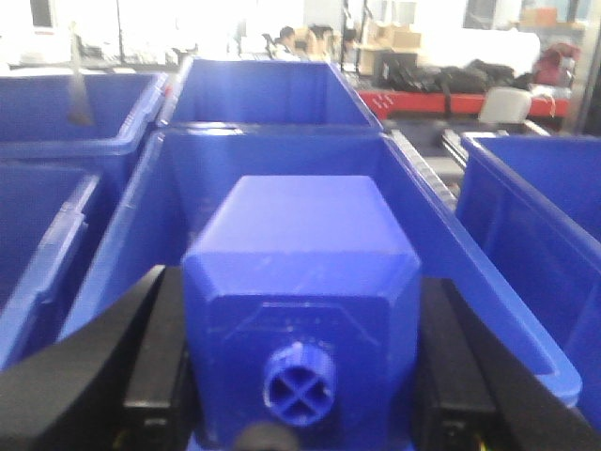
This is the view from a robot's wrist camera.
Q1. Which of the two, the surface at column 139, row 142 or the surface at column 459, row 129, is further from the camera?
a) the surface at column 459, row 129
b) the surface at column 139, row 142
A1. a)

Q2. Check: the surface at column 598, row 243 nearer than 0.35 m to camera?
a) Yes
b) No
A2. b)

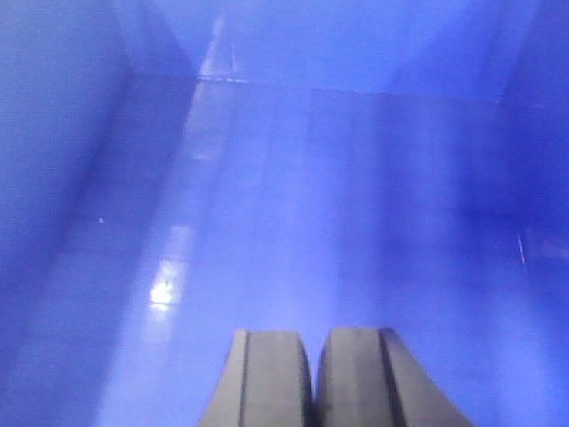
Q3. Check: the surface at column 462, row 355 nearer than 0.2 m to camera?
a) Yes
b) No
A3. b)

